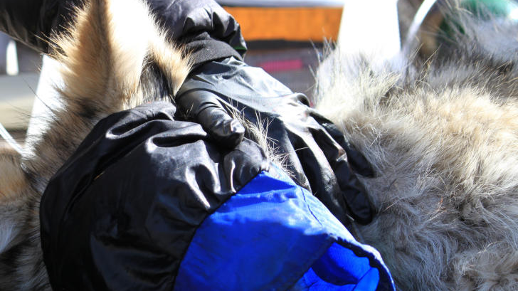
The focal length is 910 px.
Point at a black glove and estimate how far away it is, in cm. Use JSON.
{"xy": [282, 131], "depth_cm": 71.4}
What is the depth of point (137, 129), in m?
0.657
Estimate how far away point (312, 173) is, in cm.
71.4
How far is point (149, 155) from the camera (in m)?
0.635
